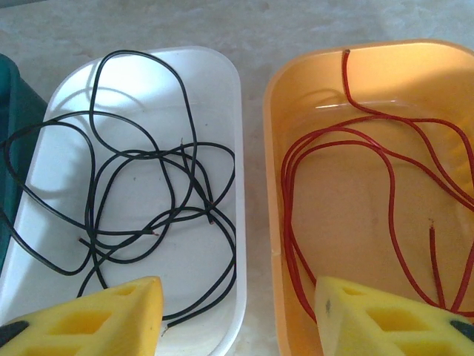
how far away is the white tray at (238, 149) from the camera in this shot
(A) 0.115 m
(B) 0.066 m
(C) 0.202 m
(C) 0.202 m
What's the gripper-frame vertical offset between the gripper's line and the white tray at (238, 149) in meters?
up 0.004 m
